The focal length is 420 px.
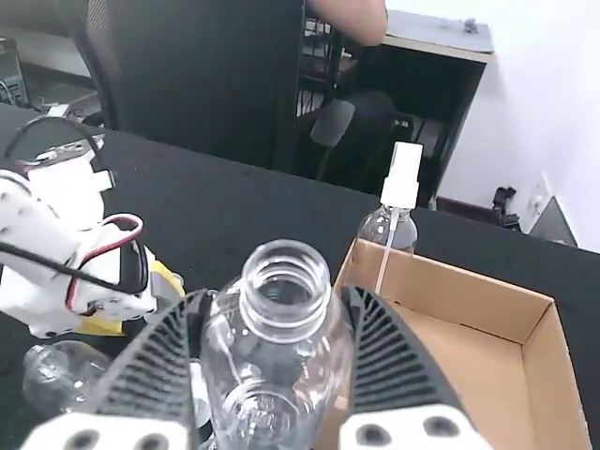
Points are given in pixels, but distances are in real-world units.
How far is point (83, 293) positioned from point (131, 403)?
0.153 meters

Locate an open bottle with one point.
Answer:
(281, 318)

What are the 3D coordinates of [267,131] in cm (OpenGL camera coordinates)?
(-4.1, 14.4, -67.9)

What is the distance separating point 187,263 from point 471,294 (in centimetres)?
22.2

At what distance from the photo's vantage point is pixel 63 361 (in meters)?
0.255

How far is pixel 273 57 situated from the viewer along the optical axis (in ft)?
1.991

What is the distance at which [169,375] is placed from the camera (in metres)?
0.095

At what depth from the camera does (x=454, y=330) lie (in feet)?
1.083

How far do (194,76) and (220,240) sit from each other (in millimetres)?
388

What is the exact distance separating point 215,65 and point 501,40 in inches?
32.01

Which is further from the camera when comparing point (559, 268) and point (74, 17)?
point (74, 17)

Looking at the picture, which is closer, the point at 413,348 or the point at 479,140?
the point at 413,348

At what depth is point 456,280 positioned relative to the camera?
317 mm

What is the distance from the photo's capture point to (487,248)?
412mm

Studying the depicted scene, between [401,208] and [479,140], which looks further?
[479,140]

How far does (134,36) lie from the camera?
65.5 cm

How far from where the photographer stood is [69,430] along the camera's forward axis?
0.074 meters

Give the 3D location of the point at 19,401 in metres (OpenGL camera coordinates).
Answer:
(-0.161, -0.106, -0.250)
